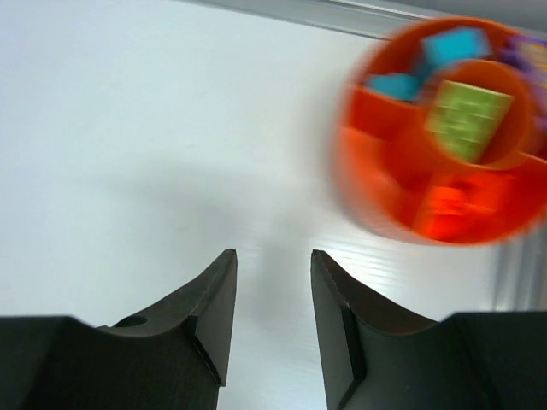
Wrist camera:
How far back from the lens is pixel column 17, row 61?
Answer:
approximately 31.8 cm
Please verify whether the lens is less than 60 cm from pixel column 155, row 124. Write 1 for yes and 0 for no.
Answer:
1
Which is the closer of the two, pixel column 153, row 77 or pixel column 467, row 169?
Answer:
pixel column 467, row 169
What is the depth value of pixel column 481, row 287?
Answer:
approximately 28.7 cm
